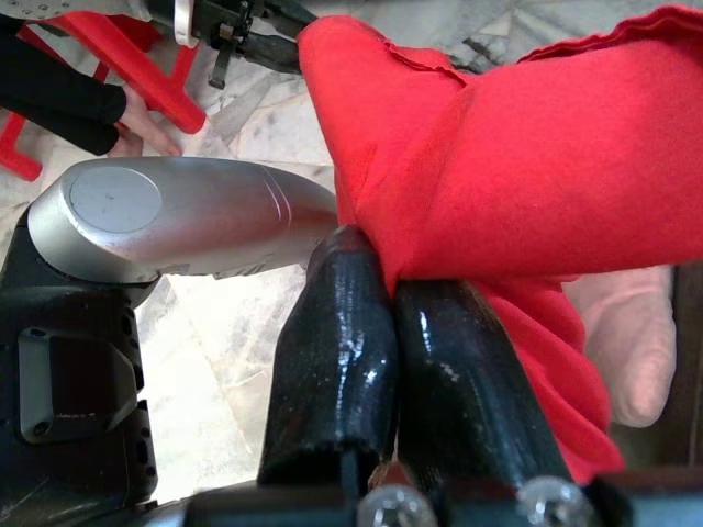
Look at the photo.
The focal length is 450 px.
Tell me which of the red pillow located at (526, 165) and point (668, 277) is more distant from the lens.
a: the red pillow located at (526, 165)
b: point (668, 277)

b

Between point (602, 410) and point (636, 65), what's closest to the camera?
a: point (602, 410)
b: point (636, 65)

b

Where along the depth axis is point (506, 43), counting from the camera?
a: 837 mm
b: 409 mm
c: 585 mm

a

Does the gap between the lens and point (115, 239) exceed 600 mm?
a: Yes
b: No

b

Between point (602, 410) and the red pillow located at (526, 165), what's the distance?
a: 148 mm
b: 40 mm
c: 77 mm

c

From the camera's point of view, which is nearer: point (20, 258) or point (52, 421)?
a: point (20, 258)
b: point (52, 421)

b

